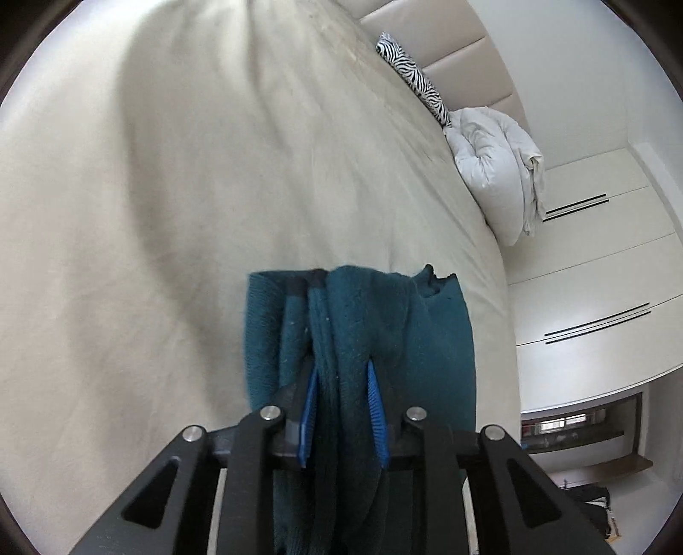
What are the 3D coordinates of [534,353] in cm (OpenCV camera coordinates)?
(136.0, 43.8, 140.8)

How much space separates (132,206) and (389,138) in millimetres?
398

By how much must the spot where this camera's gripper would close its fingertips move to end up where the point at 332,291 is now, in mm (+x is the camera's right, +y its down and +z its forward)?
(-4, -34, 1)

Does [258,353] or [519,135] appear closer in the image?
[258,353]

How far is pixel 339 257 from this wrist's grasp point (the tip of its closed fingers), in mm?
85

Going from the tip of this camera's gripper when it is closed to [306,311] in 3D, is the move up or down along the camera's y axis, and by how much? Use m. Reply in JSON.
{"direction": "up", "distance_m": 0.025}

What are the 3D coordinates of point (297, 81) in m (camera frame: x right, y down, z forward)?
(-0.046, -0.226, 0.211)

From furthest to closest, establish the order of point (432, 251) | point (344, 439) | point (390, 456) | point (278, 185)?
point (432, 251) > point (278, 185) > point (344, 439) > point (390, 456)

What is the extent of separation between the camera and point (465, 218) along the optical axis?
0.67 meters

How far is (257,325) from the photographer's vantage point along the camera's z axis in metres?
0.12

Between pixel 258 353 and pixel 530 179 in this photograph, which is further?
pixel 530 179

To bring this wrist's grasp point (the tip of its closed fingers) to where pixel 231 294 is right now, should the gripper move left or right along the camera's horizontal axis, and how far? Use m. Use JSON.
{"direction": "left", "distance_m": 0.052}

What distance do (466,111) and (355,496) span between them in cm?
143.0

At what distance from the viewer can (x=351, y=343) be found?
119 millimetres

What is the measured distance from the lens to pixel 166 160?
9.9 cm

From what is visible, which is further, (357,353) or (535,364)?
(535,364)

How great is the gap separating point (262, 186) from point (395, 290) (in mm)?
105

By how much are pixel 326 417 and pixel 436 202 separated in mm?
474

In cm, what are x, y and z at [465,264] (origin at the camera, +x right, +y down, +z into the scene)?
(26.6, -5.7, 50.7)

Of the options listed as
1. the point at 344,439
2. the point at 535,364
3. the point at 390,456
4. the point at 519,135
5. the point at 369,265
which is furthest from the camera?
the point at 535,364

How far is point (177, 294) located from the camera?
0.10 meters

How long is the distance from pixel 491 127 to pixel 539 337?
1.40 metres

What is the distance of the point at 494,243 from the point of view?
1.12 meters

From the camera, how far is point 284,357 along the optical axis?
0.377ft

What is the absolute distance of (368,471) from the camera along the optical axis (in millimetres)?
99

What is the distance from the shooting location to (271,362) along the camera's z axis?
0.372 ft
